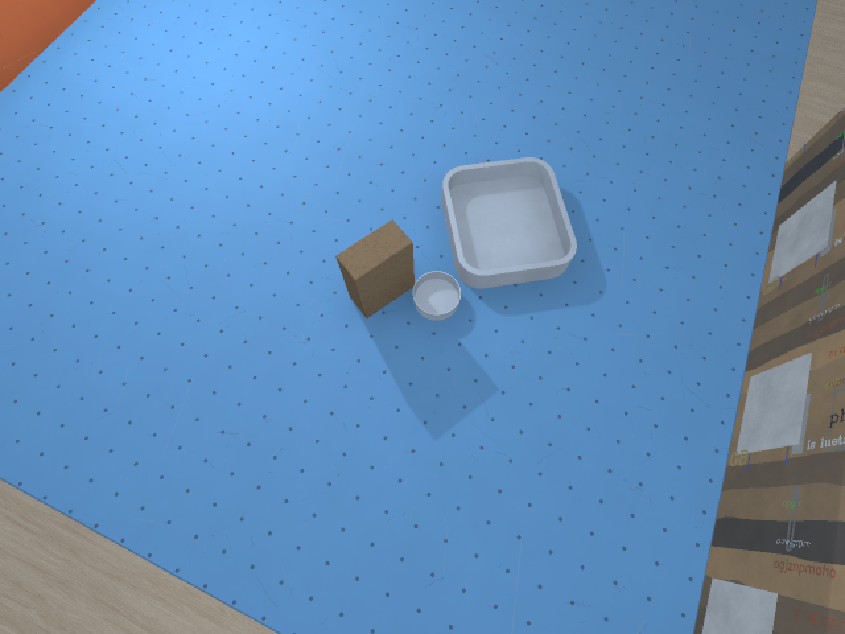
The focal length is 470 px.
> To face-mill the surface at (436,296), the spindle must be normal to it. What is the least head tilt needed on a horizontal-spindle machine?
90°.
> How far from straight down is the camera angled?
22°.
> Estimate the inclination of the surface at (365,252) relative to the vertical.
90°.
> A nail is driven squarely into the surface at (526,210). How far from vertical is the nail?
0°.
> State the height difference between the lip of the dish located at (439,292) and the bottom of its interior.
15 mm.
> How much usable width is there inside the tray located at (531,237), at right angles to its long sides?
122 mm.
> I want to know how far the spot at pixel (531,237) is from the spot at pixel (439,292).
132 mm.
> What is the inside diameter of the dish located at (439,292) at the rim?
51 mm.
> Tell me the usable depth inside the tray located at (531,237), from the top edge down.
26 mm.
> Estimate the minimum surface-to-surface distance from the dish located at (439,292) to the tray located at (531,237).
12 mm.
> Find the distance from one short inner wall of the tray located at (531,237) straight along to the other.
137 mm.
